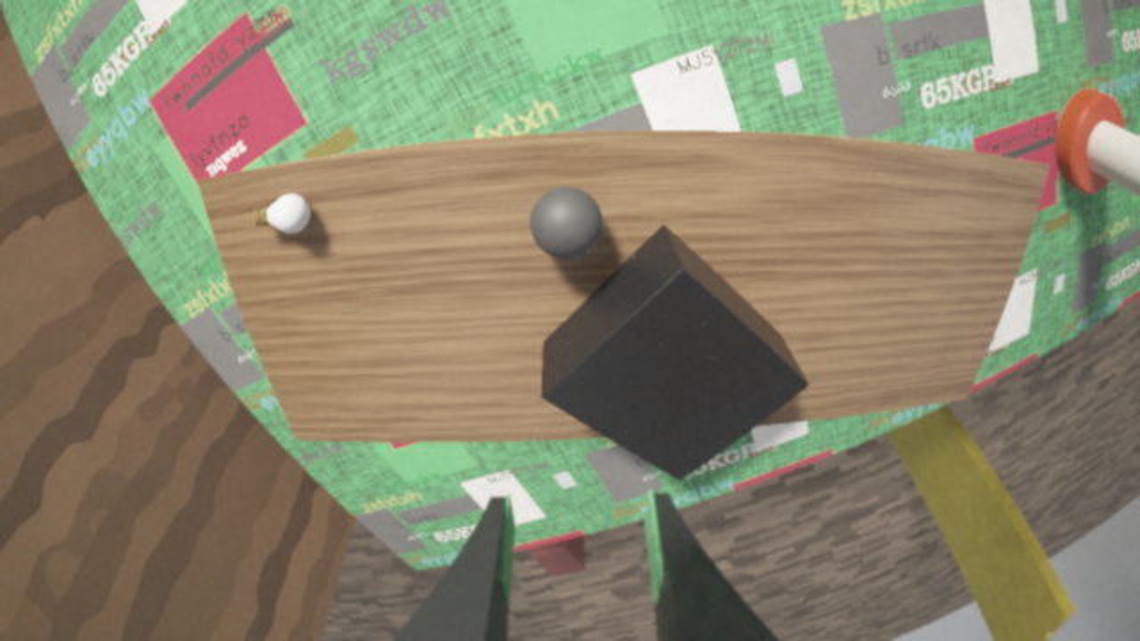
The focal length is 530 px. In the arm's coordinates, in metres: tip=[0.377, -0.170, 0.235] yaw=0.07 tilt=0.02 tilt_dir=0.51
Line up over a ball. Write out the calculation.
Ball: at (565, 223)
Going straight down, the gripper lands at: (568, 226)
Error right in the image ~ -0.001 m
Error up in the image ~ 0.002 m
Image right, in the arm's axes = (cos(yaw), sin(yaw)) = (cos(0.07), sin(0.07)) = (0.998, 0.070)
Image up, in the arm's axes = (-sin(yaw), cos(yaw)) = (-0.070, 0.998)
Move = error right * image right + error up * image up = -0.001 * (0.998, 0.070) + 0.002 * (-0.070, 0.998) = (-0.001, 0.002) m
Goal = tip + move = (0.377, -0.170) + (-0.001, 0.002) = (0.376, -0.168) m
Distance to move = sqrt((-0.001)**2 + 0.002**2) = 0.002 m
Lined up already (within 0.02 m)? 0.002 < 0.02, so yes
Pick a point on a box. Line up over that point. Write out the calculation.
Box: at (668, 360)
Going straight down, the gripper lands at: (568, 226)
Error right in the image ~ 0.058 m
Error up in the image ~ -0.078 m
Image right, in the arm's axes = (cos(yaw), sin(yaw)) = (cos(0.07), sin(0.07)) = (0.998, 0.070)
Image up, in the arm's axes = (-sin(yaw), cos(yaw)) = (-0.070, 0.998)
Move = error right * image right + error up * image up = 0.058 * (0.998, 0.070) + (-0.078) * (-0.070, 0.998) = (0.063, -0.074) m
Goal = tip + move = (0.377, -0.170) + (0.063, -0.074) = (0.440, -0.244) m
Distance to move = sqrt(0.063**2 + (-0.074)**2) = 0.097 m
Lined up already (within 0.02 m)? 0.097 >= 0.02, so no
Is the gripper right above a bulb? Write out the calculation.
Bulb: at (284, 214)
Going straight down, the gripper lands at: (568, 226)
Error right in the image ~ -0.177 m
Error up in the image ~ 0.012 m
Image right, in the arm's axes = (cos(yaw), sin(yaw)) = (cos(0.07), sin(0.07)) = (0.998, 0.070)
Image up, in the arm's axes = (-sin(yaw), cos(yaw)) = (-0.070, 0.998)
Move = error right * image right + error up * image up = -0.177 * (0.998, 0.070) + 0.012 * (-0.070, 0.998) = (-0.177, 0.000) m
Goal = tip + move = (0.377, -0.170) + (-0.177, 0.000) = (0.200, -0.170) m
Distance to move = sqrt((-0.177)**2 + 0.000**2) = 0.177 m
Lined up (within 0.02 m)? 0.177 >= 0.02, so no
